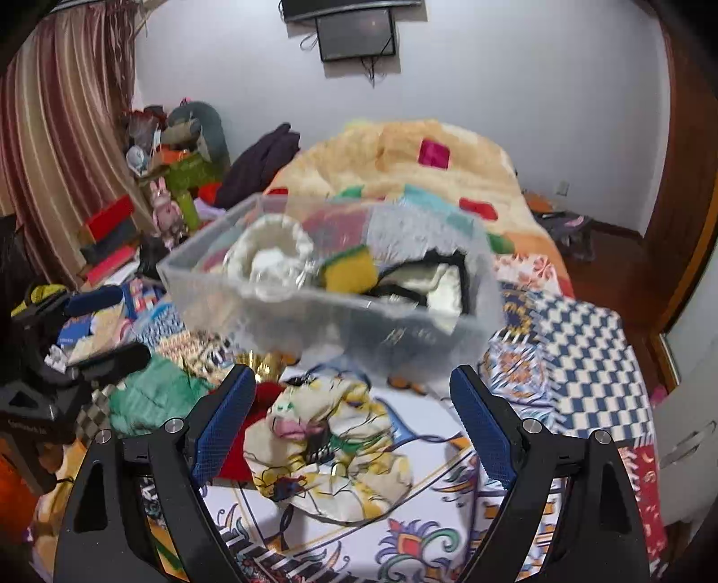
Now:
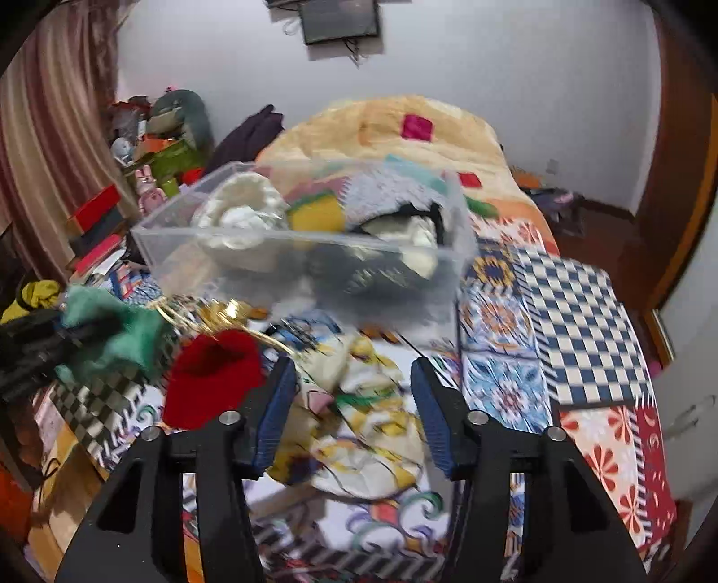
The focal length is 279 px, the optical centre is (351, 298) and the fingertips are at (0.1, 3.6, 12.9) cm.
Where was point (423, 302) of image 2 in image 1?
[450, 360]
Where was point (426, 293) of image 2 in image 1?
[453, 354]
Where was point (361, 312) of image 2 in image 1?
[391, 364]
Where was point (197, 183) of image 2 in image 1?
[219, 211]
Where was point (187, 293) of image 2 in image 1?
[213, 331]
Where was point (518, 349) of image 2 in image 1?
[531, 397]
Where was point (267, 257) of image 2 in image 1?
[298, 306]
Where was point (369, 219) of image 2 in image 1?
[396, 267]
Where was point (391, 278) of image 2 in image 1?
[421, 338]
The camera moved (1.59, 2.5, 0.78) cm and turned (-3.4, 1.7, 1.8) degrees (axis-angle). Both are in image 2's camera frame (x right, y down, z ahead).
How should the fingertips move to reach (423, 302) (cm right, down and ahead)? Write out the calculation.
In image 1: (450, 360)
Lens distortion: too large to triangulate
Depth by eye ≈ 15.9 cm
Right of the camera = (x - centre x) · depth / focal length = (423 - 351) · 15.9 / 279 = 4.1 cm
Down from the camera = (y - centre y) · depth / focal length = (302 - 298) · 15.9 / 279 = 0.2 cm
Offset = (right, down, depth) - fingertips = (4.1, 0.2, 15.9) - (0.1, 3.6, 12.9) = (4.0, -3.4, 3.0) cm
If I closed now, would that point be between the fingertips? no
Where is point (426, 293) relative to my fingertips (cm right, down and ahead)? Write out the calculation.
In image 1: (453, 354)
Lens distortion: too large to triangulate
Depth by eye ≈ 15.3 cm
Right of the camera = (x - centre x) · depth / focal length = (426 - 351) · 15.3 / 279 = 4.1 cm
Down from the camera = (y - centre y) · depth / focal length = (293 - 298) · 15.3 / 279 = -0.3 cm
Offset = (right, down, depth) - fingertips = (4.1, -0.3, 15.3) - (0.1, 3.6, 12.9) = (4.0, -3.9, 2.4) cm
If I closed now, would that point be between the fingertips? no
